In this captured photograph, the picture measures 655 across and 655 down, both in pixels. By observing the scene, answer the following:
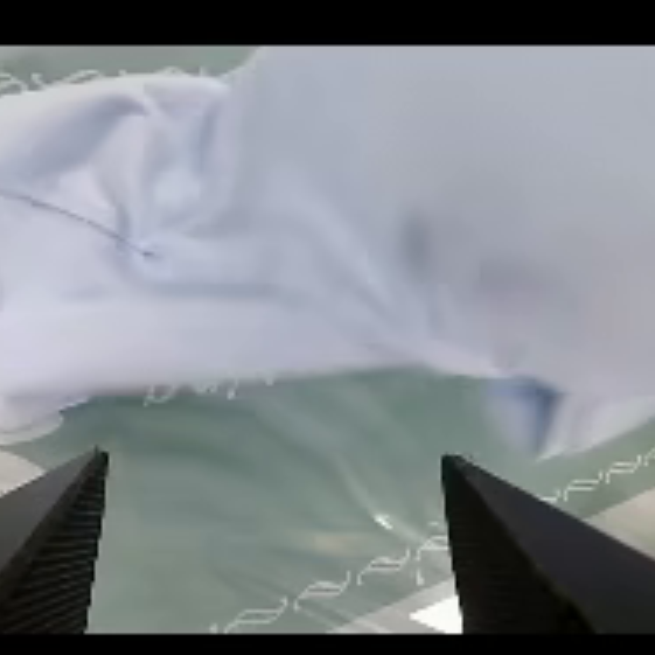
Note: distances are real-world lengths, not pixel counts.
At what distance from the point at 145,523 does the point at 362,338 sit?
0.129 meters

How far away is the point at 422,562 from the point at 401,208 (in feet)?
0.556

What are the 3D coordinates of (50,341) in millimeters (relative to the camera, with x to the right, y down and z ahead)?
(-103, 5, 309)

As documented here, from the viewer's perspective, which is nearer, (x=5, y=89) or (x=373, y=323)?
(x=5, y=89)

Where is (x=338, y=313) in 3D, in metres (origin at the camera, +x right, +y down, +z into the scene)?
(0.005, -0.006, 0.381)

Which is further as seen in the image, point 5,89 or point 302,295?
point 302,295

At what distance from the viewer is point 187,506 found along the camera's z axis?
337 mm

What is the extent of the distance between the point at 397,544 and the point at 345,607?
0.129 ft

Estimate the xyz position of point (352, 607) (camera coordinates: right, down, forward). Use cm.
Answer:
(1.1, 12.7, 37.8)

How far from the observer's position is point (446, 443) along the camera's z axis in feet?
1.359

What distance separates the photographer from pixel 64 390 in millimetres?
311

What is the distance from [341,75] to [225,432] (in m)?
0.171

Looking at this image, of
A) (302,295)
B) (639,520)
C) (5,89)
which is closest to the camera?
(5,89)

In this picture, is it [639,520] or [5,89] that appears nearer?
[5,89]

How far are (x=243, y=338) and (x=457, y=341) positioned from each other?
0.119 m

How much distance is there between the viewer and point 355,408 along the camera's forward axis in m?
0.385

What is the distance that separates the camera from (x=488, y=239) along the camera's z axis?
432 millimetres

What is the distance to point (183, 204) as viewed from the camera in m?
0.342

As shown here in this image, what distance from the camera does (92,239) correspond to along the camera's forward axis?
0.320 metres

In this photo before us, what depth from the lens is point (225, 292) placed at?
35.1 cm

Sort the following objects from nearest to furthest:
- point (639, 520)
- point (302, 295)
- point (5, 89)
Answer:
point (5, 89) → point (302, 295) → point (639, 520)

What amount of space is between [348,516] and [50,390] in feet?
0.484

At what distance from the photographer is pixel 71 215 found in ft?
1.035
